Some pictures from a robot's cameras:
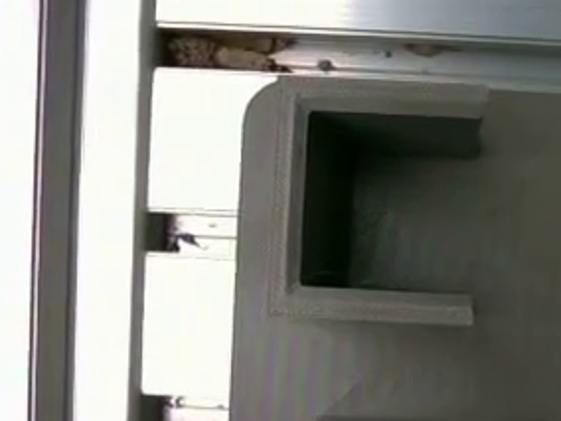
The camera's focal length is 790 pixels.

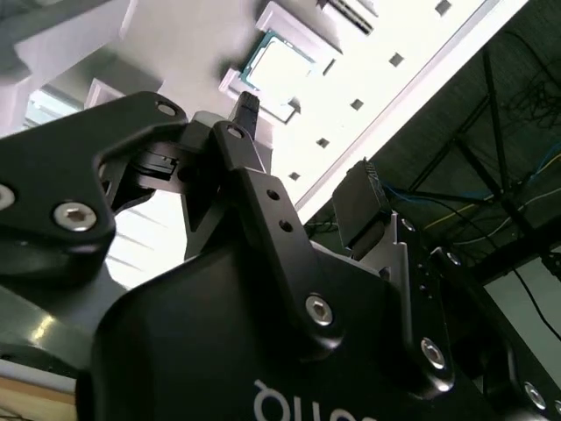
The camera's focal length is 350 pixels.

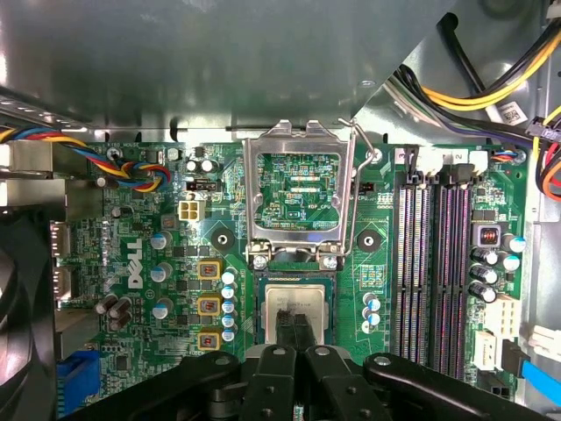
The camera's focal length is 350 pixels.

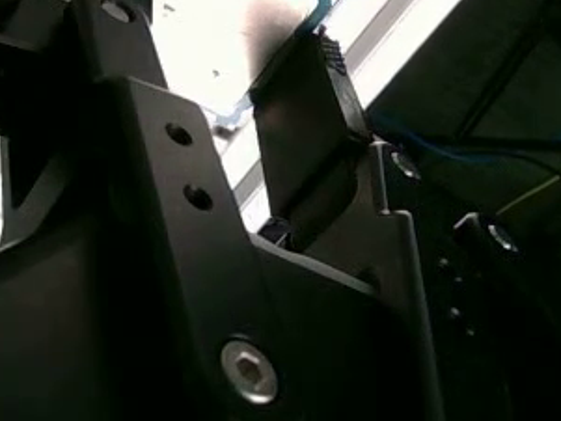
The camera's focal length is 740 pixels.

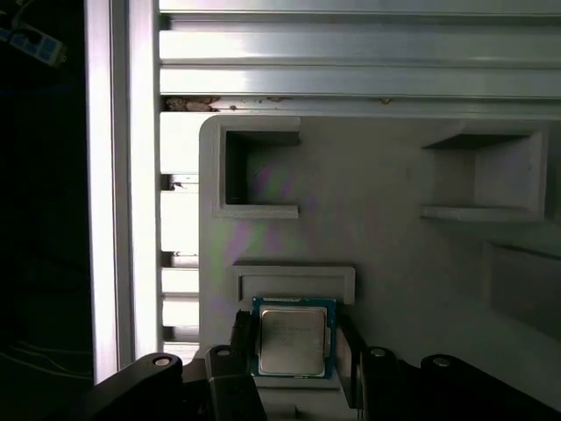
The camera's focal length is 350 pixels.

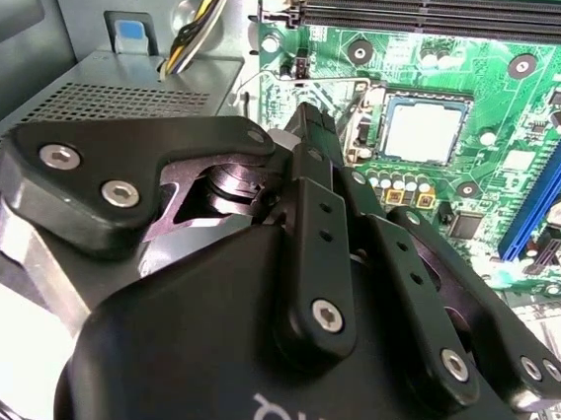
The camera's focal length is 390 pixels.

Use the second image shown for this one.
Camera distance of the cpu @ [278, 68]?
22.5 centimetres
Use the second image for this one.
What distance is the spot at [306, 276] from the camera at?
7.5 centimetres
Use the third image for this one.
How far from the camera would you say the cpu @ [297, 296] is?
17.5 centimetres
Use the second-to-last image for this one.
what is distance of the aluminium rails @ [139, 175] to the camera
17.9 centimetres
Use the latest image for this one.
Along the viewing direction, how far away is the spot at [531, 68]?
18.0 centimetres
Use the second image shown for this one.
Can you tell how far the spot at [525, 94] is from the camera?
110.1 centimetres
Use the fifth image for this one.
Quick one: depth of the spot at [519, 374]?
17.4 centimetres
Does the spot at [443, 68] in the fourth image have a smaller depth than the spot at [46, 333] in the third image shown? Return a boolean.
false
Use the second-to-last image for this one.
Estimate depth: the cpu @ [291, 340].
15.7 centimetres
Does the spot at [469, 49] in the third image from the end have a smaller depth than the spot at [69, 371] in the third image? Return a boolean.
false
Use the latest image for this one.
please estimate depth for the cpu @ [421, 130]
20.4 centimetres
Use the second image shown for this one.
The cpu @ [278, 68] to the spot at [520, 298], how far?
125.3 centimetres
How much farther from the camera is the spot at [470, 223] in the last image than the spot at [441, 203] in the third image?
7.6 centimetres
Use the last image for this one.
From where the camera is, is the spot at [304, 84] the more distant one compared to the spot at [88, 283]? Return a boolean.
true
